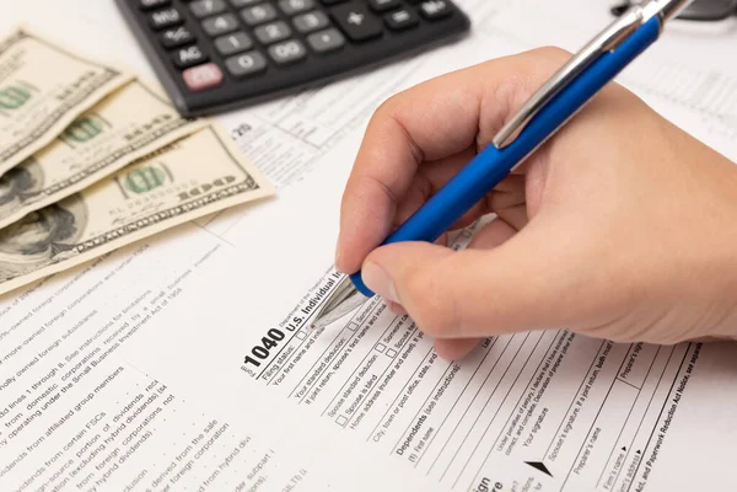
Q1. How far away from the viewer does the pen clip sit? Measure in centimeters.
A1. Approximately 20.6 centimetres.

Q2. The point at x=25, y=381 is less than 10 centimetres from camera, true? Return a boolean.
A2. False

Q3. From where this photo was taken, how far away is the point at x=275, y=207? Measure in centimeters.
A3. Approximately 26.4 centimetres.

